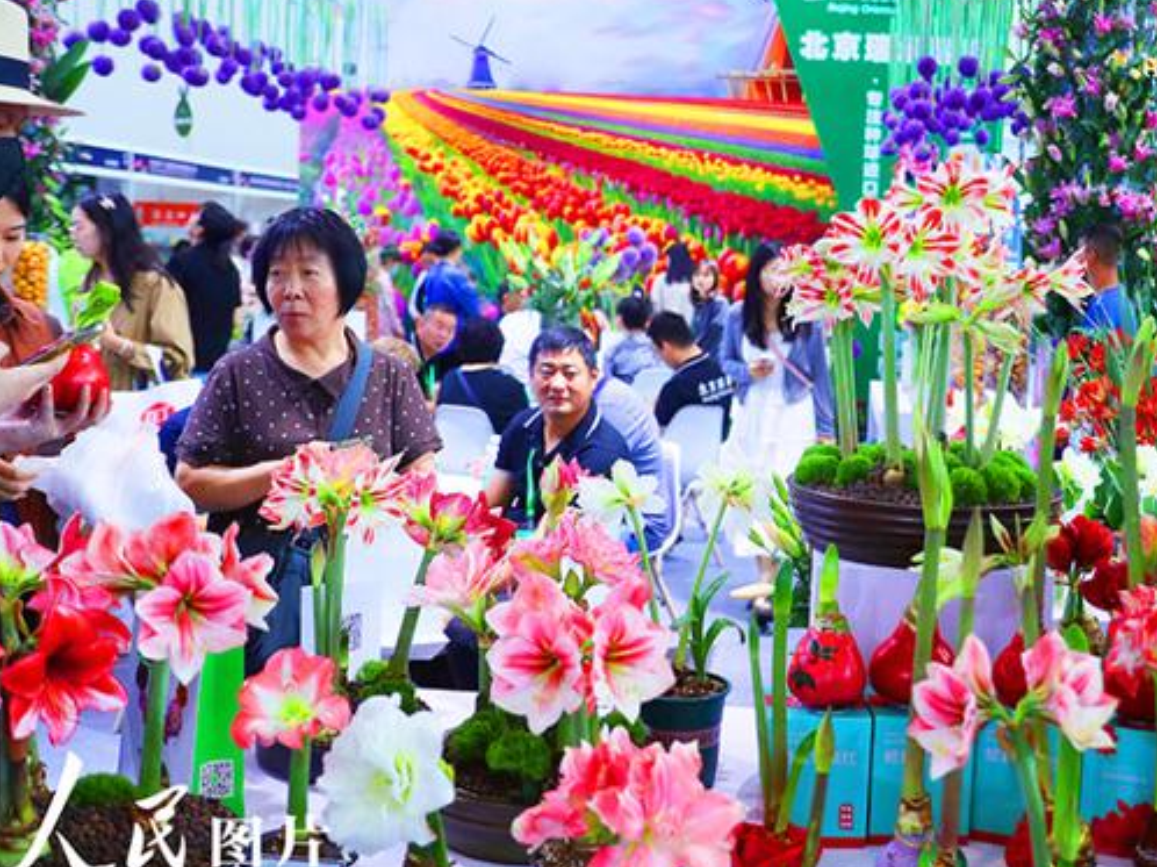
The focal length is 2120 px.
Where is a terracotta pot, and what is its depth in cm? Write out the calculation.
Position in the image: (881, 526)
Opposite edges: (795, 517), (1018, 528)
Span in pixels = sqrt((1018 - 795)**2 + (528 - 517)**2) = 223 px
True span ~ 32.5 cm
Depth = focal length * true span / span in pixels = 2120 * 32.5 / 223 = 309.0 cm
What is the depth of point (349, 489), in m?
2.92
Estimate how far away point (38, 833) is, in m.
2.53
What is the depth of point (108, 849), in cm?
255.1
